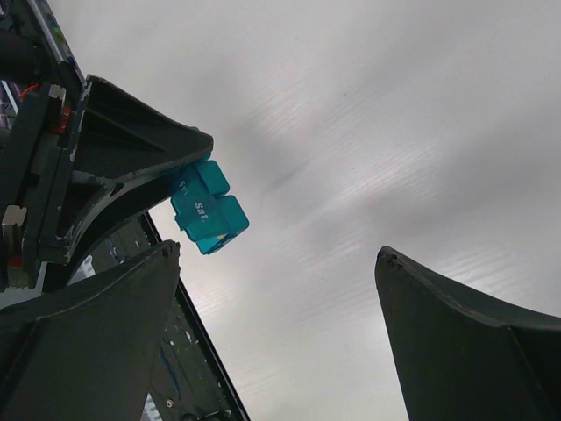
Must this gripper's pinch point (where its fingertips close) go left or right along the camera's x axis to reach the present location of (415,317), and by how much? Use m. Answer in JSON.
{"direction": "right", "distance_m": 0.043}

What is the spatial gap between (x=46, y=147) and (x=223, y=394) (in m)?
0.315

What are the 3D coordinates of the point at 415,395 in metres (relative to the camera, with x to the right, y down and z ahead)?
(0.041, 0.056, 0.104)

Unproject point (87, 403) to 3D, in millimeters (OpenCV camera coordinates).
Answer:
(-47, 47, 82)

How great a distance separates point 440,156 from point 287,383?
0.258m

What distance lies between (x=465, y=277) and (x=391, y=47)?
0.192 metres

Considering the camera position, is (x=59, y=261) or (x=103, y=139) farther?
(x=103, y=139)

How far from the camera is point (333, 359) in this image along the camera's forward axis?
1.047ft

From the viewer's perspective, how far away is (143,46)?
38.5 cm

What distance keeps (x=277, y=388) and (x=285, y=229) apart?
164mm

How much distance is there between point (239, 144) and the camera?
1.124 ft

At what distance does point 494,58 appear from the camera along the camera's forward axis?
0.247m

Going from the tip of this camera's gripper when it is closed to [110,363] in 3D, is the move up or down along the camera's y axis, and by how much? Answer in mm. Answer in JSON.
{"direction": "down", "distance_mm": 24}

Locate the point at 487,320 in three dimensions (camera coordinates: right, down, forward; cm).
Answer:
(4.2, 2.3, 7.0)

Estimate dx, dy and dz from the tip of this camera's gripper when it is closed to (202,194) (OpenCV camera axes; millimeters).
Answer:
(-50, -29, 78)

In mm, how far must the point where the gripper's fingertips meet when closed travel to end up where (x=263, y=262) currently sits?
197

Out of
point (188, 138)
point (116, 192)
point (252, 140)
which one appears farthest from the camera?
point (252, 140)

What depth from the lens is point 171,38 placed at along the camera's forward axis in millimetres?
367

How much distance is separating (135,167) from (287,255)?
0.179 m

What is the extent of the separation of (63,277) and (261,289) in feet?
0.622

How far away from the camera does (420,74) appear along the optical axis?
268 millimetres

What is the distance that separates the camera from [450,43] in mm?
258

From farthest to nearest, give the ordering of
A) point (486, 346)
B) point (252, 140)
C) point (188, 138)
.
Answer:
point (252, 140), point (188, 138), point (486, 346)

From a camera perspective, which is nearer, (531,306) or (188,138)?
(188,138)

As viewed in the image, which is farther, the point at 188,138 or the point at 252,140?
the point at 252,140

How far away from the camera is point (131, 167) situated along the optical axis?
18.7 cm

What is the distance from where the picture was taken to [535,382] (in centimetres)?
5.8
